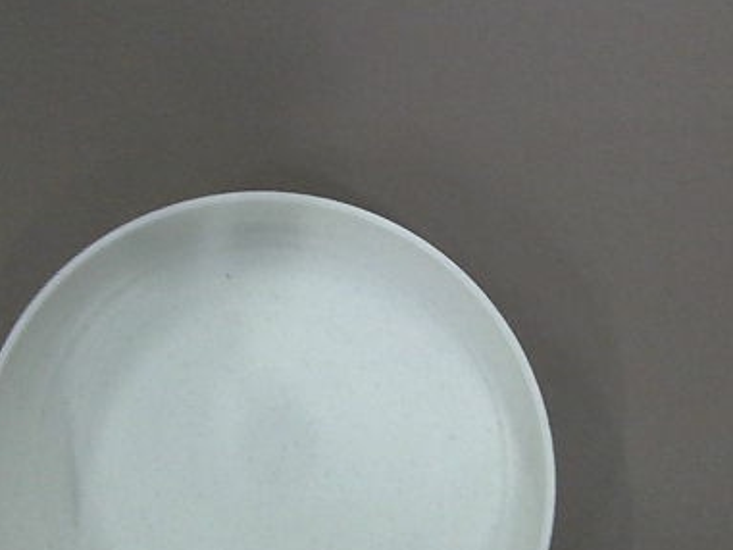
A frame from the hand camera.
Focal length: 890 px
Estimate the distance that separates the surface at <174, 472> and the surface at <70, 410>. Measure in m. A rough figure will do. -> 0.04 m
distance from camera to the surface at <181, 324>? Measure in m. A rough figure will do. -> 0.33 m
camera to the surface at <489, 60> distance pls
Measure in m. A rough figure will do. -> 0.33 m
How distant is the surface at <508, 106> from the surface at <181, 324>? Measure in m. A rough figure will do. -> 0.15 m
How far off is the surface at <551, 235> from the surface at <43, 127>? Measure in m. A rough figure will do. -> 0.19 m
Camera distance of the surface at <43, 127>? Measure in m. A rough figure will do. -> 0.34 m
